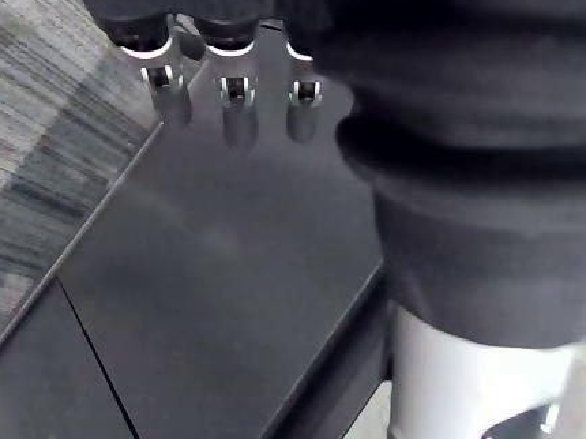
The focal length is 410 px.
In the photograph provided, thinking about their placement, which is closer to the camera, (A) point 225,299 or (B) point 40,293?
(A) point 225,299

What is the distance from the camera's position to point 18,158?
2.074 ft

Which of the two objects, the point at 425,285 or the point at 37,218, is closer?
the point at 425,285

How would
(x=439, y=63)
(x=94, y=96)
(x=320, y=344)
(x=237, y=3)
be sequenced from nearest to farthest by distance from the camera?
1. (x=439, y=63)
2. (x=237, y=3)
3. (x=320, y=344)
4. (x=94, y=96)

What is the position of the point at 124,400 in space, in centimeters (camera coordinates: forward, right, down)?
(34.7, -13.8, 14.7)

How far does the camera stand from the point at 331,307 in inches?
10.97

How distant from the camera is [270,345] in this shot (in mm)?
293

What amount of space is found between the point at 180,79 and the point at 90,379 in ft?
1.10

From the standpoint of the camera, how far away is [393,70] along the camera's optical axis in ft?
0.16

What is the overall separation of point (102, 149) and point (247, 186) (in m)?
0.47

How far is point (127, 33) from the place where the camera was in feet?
0.34

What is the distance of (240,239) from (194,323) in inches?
3.01

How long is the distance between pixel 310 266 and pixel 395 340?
0.23 m

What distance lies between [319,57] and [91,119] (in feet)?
2.33

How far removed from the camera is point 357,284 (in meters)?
0.27

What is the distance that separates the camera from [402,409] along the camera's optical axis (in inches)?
2.47

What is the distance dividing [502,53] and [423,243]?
0.03 metres

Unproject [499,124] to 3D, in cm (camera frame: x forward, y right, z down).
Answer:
(4.7, 2.4, -1.1)

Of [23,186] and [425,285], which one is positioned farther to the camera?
[23,186]

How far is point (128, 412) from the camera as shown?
339 millimetres

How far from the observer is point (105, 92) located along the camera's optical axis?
66.1 cm

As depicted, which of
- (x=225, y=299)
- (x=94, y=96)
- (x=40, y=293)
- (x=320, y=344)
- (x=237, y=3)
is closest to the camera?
(x=237, y=3)

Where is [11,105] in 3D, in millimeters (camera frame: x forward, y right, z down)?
(589, -411, -166)
